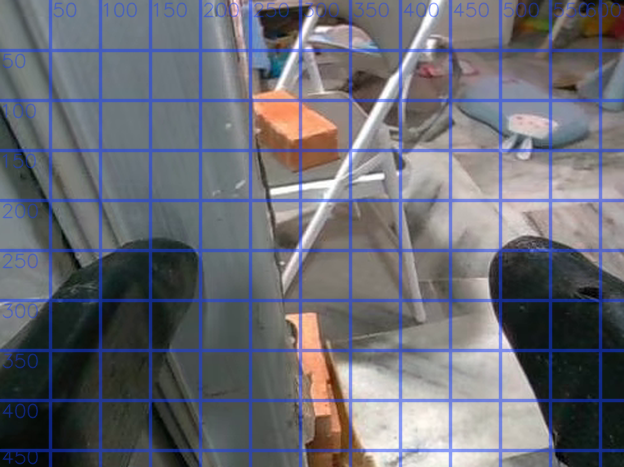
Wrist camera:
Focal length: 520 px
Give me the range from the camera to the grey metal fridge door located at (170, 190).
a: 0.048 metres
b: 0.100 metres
b
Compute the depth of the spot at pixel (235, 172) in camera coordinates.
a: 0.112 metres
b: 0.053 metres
a
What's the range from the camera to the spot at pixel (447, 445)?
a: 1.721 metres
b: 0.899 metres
b
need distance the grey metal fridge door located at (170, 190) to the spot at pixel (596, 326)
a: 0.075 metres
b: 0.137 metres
a
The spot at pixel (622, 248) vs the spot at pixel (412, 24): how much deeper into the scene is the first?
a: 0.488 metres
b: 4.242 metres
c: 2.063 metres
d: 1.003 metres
a
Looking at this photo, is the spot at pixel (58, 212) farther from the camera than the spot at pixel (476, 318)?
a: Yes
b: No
b
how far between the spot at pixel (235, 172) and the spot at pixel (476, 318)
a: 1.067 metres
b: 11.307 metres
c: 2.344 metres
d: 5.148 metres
a
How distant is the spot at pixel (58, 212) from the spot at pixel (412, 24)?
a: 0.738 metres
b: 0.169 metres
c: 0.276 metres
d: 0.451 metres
a
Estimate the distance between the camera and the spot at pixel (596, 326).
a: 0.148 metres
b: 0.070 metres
b
